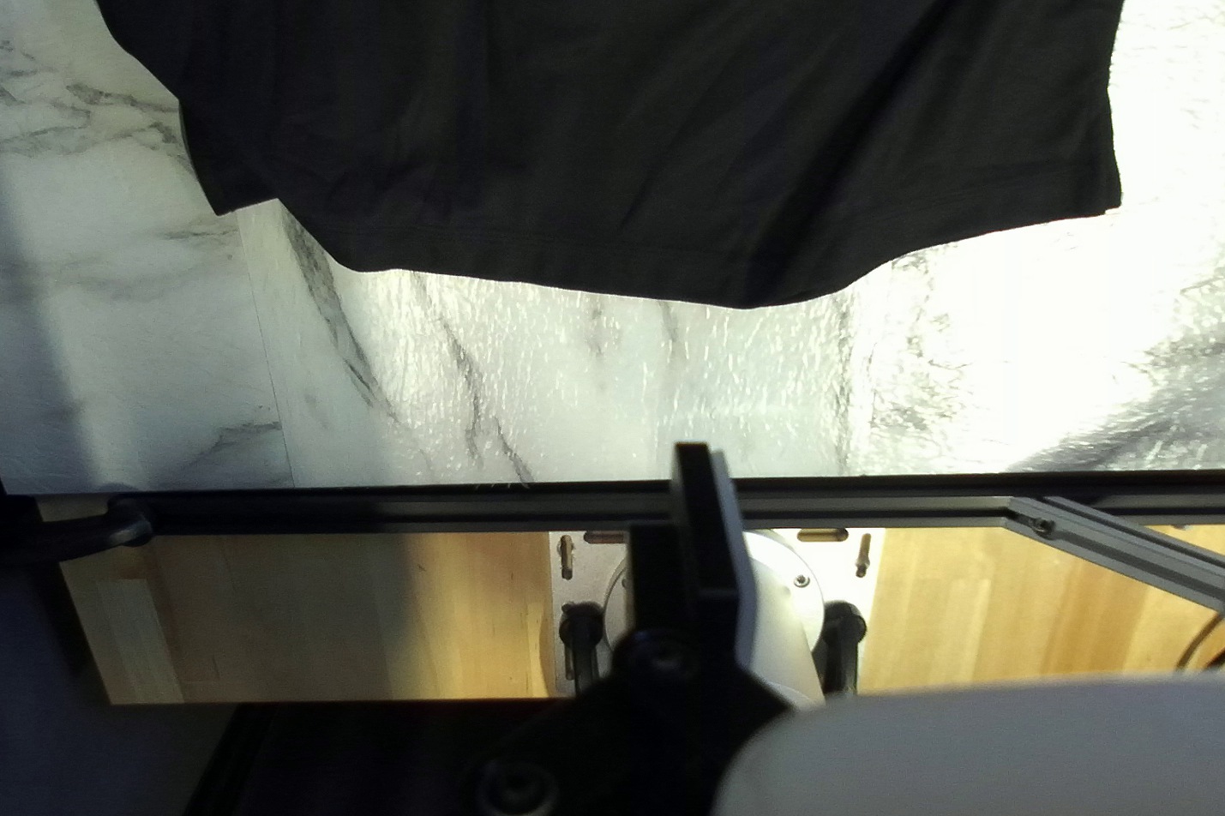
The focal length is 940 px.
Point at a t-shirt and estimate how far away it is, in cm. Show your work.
Location: (667, 149)
Opposite edges: (190, 153), (1113, 153)
Span in pixels = 1113 - 190 = 923 px
Real span ≈ 40.1 cm
Depth = focal length · real span / span in pixels = 940 · 40.1 / 923 = 40.8 cm
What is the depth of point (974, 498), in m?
0.498
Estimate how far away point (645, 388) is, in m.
0.477
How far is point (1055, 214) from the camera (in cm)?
42.4
